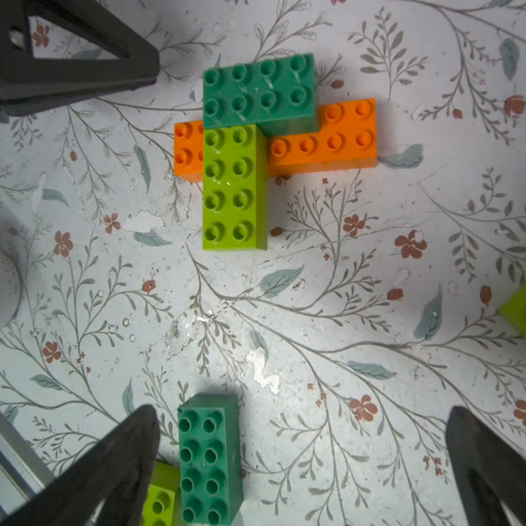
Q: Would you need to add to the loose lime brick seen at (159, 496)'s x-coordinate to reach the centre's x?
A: Yes
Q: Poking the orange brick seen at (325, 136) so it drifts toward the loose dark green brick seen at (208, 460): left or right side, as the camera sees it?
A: Right
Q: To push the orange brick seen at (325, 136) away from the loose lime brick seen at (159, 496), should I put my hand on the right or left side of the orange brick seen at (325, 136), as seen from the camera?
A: Left
